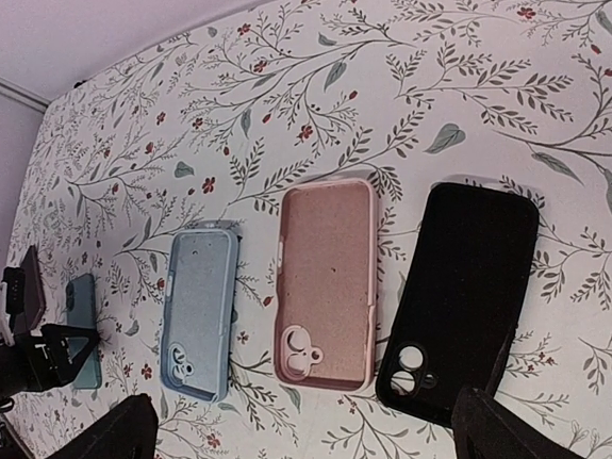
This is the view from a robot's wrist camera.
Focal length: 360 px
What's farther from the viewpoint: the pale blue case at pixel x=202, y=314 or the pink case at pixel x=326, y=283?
The pale blue case.
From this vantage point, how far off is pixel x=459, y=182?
0.232 m.
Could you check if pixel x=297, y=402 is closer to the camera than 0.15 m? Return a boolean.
False
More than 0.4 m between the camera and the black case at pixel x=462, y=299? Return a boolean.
False
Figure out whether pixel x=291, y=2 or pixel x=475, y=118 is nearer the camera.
Pixel x=475, y=118.
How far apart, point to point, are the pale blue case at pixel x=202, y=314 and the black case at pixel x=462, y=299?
0.211 m.
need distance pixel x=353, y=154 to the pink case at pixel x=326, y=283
0.100 m.
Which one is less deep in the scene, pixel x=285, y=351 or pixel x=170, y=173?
Pixel x=285, y=351.
